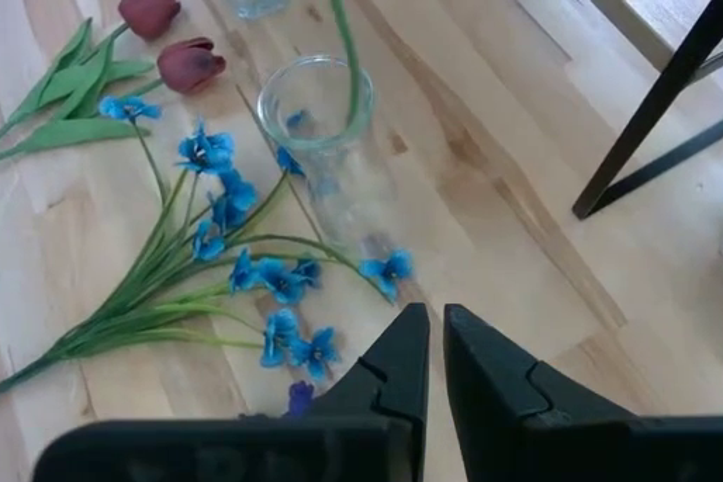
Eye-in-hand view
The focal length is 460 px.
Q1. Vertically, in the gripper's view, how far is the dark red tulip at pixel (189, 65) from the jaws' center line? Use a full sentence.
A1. In the end effector frame, the vertical misalignment between the approach axis and the dark red tulip at pixel (189, 65) is 2.5 inches up.

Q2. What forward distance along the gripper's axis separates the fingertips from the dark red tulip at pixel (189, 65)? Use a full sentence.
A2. Along the gripper's pointing direction, the dark red tulip at pixel (189, 65) lies ahead of the fingertips by 10.3 inches.

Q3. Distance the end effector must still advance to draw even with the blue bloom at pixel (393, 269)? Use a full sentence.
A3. Counting only the direction the gripper points, the blue bloom at pixel (393, 269) is ahead of the jaw tips by 6.7 inches.

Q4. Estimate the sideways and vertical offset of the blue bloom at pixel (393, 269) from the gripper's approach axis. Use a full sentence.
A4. In the gripper frame, pointing the fingers straight at the blue bloom at pixel (393, 269) calls for a shift of 0.6 inches left and 2.3 inches down.

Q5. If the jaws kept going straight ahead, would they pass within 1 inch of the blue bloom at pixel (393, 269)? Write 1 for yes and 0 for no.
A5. 0

